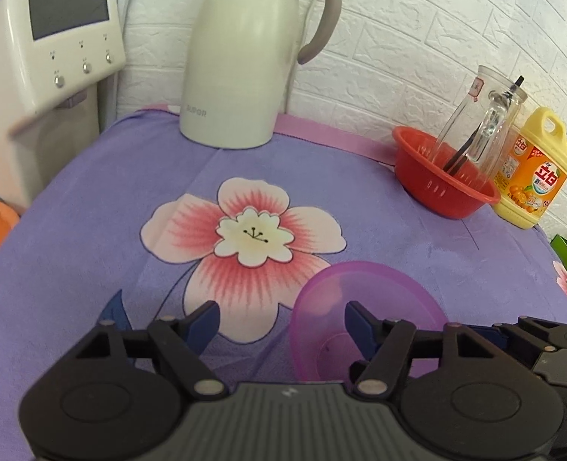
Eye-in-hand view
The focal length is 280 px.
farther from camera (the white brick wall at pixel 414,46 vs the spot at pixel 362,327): the white brick wall at pixel 414,46
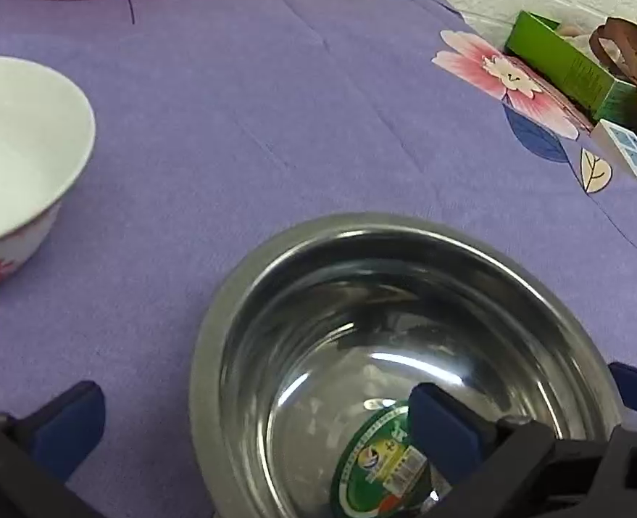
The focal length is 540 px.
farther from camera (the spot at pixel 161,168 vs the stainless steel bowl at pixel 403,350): the spot at pixel 161,168
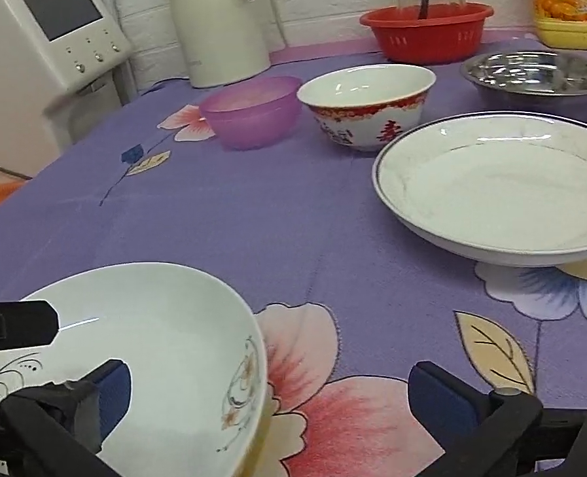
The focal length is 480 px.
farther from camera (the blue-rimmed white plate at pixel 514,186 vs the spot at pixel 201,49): the spot at pixel 201,49
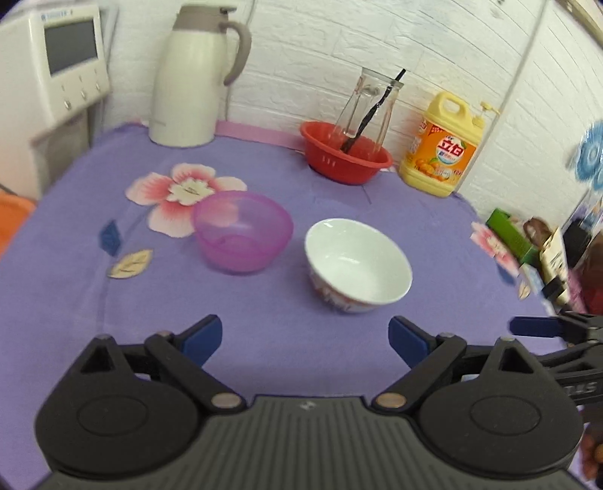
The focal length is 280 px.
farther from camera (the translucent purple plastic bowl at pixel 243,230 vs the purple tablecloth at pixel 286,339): the translucent purple plastic bowl
